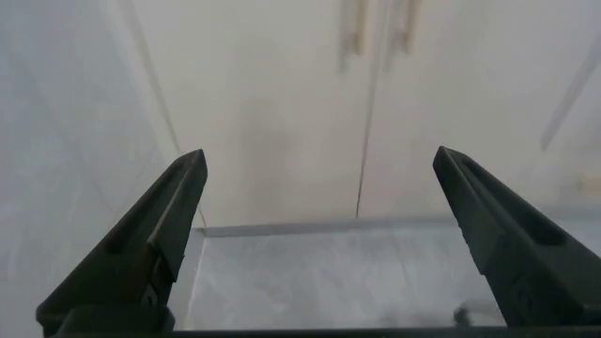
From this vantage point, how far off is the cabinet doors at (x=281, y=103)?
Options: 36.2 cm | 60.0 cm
60.0 cm
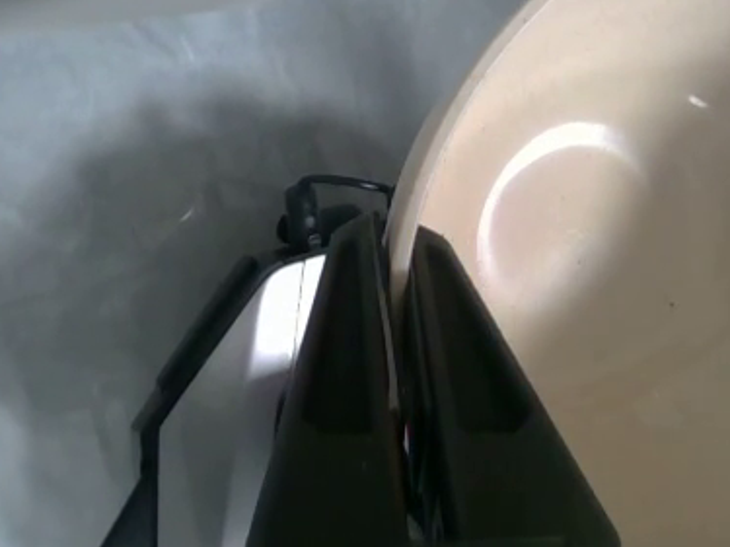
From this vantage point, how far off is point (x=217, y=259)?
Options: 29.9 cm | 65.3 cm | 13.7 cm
65.3 cm
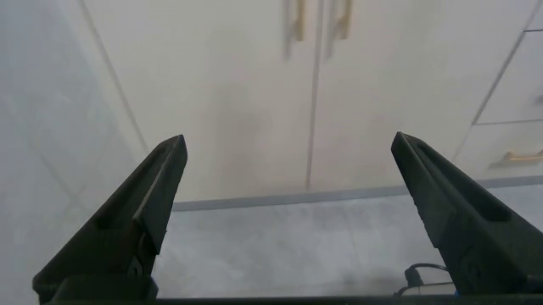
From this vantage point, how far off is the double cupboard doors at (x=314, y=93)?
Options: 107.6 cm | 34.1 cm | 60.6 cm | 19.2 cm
60.6 cm
